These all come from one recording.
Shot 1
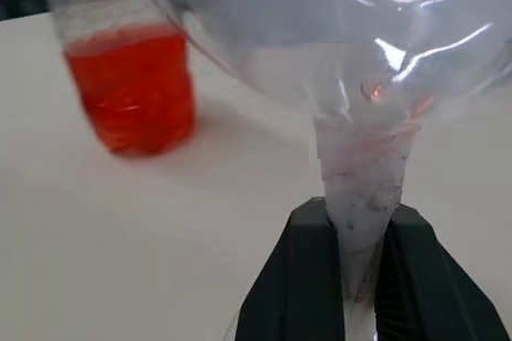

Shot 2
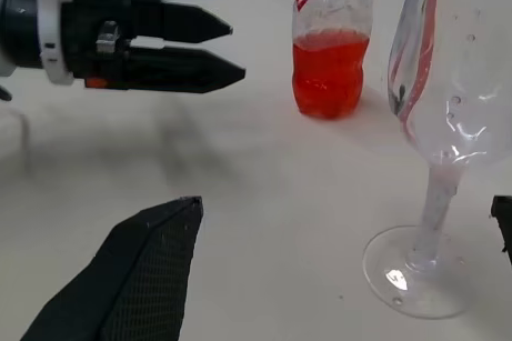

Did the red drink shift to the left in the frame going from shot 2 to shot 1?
Yes

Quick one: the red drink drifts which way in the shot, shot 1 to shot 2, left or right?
Right

